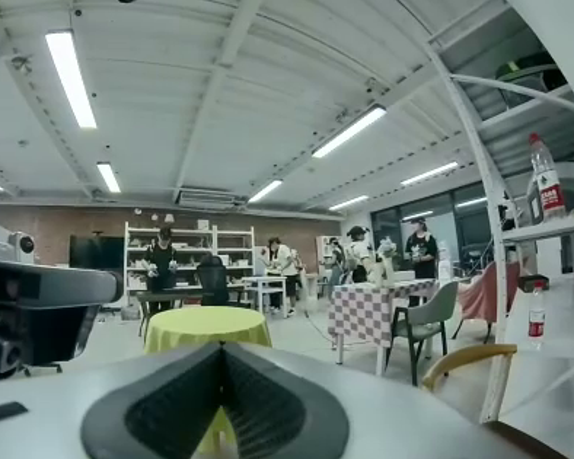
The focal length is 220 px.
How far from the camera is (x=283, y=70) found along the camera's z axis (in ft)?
6.72

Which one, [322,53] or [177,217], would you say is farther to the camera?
[177,217]

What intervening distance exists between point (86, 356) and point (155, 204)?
12.141 ft

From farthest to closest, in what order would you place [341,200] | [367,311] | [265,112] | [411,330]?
[341,200]
[265,112]
[367,311]
[411,330]

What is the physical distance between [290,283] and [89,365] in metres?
3.46

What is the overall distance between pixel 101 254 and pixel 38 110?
3.24m

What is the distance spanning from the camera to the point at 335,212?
590.5 cm

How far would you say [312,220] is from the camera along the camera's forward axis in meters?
6.32

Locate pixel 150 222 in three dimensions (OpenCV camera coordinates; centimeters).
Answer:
(-309.6, -19.3, 437.5)

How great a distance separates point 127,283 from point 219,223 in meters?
2.51

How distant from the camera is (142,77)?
5.480 ft

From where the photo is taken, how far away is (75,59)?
85.7cm

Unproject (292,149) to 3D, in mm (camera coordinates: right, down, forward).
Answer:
(119, -1350, 3677)

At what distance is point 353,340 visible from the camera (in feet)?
8.41

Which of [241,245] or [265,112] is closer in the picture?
[265,112]

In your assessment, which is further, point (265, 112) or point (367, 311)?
point (265, 112)

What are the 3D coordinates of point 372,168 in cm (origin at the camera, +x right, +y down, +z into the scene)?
(184.1, -128.3, 470.0)

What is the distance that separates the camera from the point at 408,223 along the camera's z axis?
536.3 centimetres

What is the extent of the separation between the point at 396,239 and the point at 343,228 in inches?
57.54

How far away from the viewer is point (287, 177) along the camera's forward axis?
4.33 metres

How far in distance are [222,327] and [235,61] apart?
230.4cm

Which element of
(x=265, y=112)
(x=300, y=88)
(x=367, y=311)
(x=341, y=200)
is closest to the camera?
(x=367, y=311)

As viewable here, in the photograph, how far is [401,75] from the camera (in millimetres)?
2206
